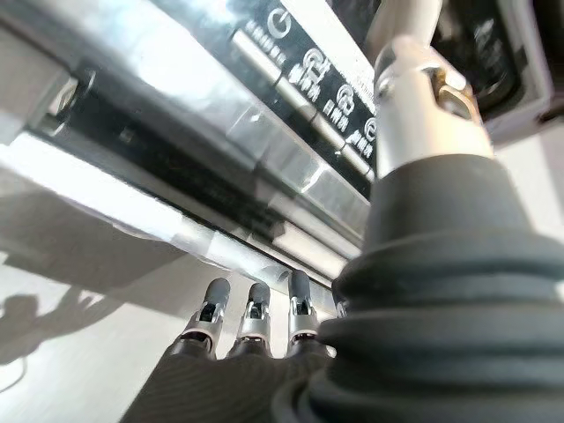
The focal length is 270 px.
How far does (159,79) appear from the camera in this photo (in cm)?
9.5

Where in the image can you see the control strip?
(300, 87)

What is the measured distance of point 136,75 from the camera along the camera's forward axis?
0.303ft

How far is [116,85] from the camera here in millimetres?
92

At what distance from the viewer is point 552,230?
0.530 meters
